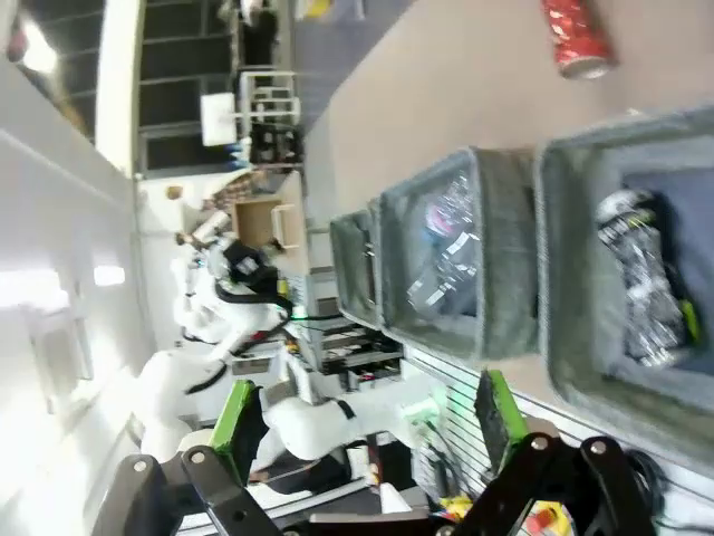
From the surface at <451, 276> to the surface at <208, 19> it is 6.037 meters.
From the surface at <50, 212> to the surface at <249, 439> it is 3.286 meters.
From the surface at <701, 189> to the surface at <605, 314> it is 0.150 meters.
